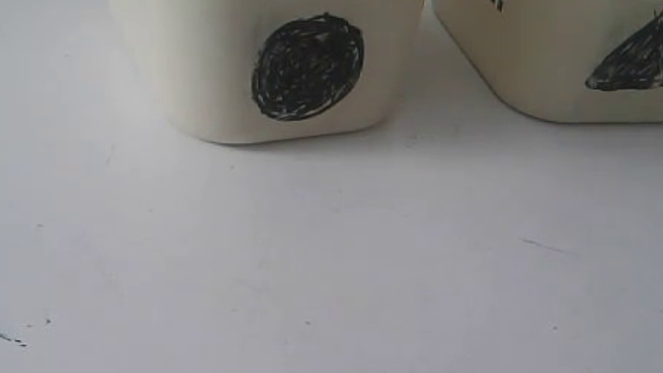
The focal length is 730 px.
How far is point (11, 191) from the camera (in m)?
0.416
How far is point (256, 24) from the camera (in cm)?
43.2
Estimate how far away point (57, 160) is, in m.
0.444
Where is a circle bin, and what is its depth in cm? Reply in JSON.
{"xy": [245, 61], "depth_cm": 44.1}
